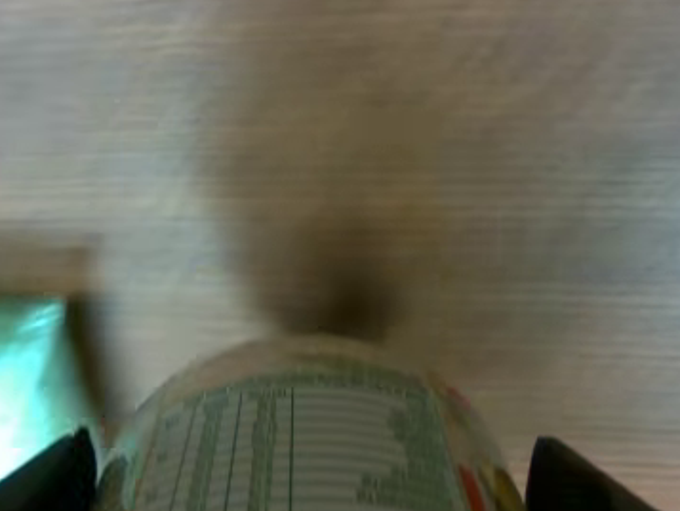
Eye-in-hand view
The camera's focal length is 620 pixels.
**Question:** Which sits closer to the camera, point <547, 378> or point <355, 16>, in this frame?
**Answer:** Point <355, 16>.

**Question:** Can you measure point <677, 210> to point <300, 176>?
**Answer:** 61 millimetres.

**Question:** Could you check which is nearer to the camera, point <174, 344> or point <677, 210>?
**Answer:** Point <677, 210>.

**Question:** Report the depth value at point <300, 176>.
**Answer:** 103 millimetres.

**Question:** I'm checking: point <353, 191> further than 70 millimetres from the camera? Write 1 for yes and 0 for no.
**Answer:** 1

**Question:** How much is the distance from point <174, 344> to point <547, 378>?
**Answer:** 78 millimetres.

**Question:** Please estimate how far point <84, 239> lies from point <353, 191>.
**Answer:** 53 millimetres.

